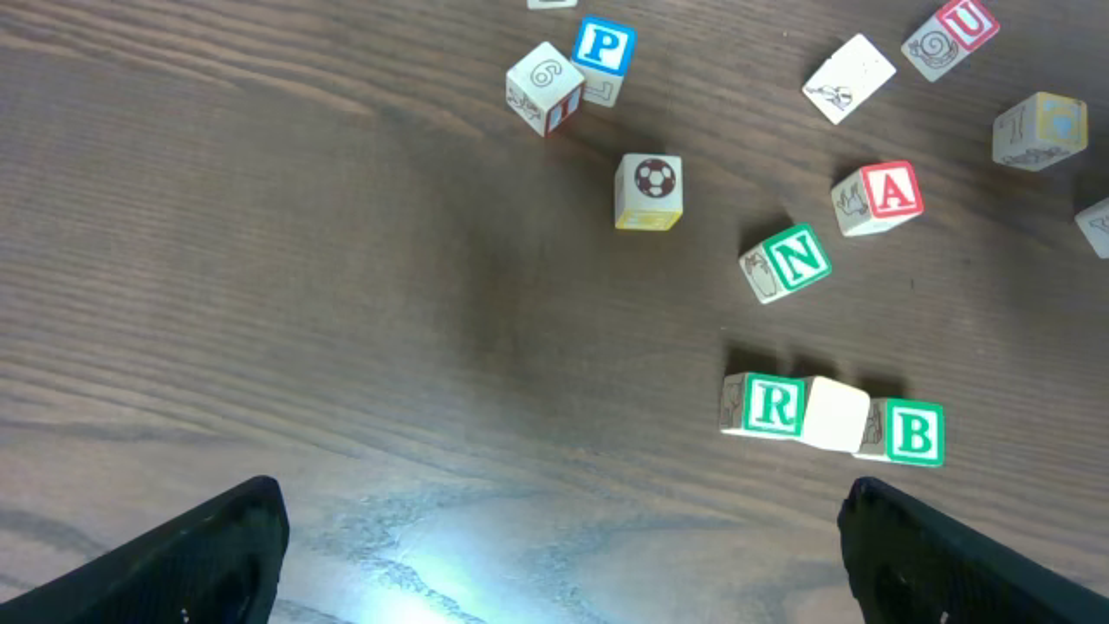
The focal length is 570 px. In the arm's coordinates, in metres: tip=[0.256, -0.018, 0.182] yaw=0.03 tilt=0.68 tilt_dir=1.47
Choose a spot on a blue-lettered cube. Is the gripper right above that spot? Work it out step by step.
Blue-lettered cube: pixel (607, 40)
Where the gripper would land: (515, 460)
Error right in the picture ≈ 0.043 m
Error up in the picture ≈ 0.217 m
Picture right, in the arm's axes = (cos(yaw), sin(yaw)) = (cos(0.03), sin(0.03)) = (1.000, 0.030)
Picture up, in the arm's axes = (-sin(yaw), cos(yaw)) = (-0.030, 1.000)
Move = error right × picture right + error up × picture up = 0.043 × (1.000, 0.030) + 0.217 × (-0.030, 1.000) = (0.036, 0.218) m
New position = tip + move = (0.256, -0.018) + (0.036, 0.218) = (0.292, 0.200) m
Length of the move = √(0.036² + 0.218²) = 0.221 m
Lined up (within 0.02 m)? 0.221 ≥ 0.02, so no
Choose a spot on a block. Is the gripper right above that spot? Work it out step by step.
Block: pixel (853, 75)
Where the gripper would land: (515, 460)
Error right in the picture ≈ 0.179 m
Error up in the picture ≈ 0.206 m
Picture right, in the arm's axes = (cos(yaw), sin(yaw)) = (cos(0.03), sin(0.03)) = (1.000, 0.030)
Picture up, in the arm's axes = (-sin(yaw), cos(yaw)) = (-0.030, 1.000)
Move = error right × picture right + error up × picture up = 0.179 × (1.000, 0.030) + 0.206 × (-0.030, 1.000) = (0.173, 0.211) m
New position = tip + move = (0.256, -0.018) + (0.173, 0.211) = (0.429, 0.193) m
Length of the move = √(0.173² + 0.211²) = 0.273 m
Lined up (within 0.02 m)? 0.273 ≥ 0.02, so no
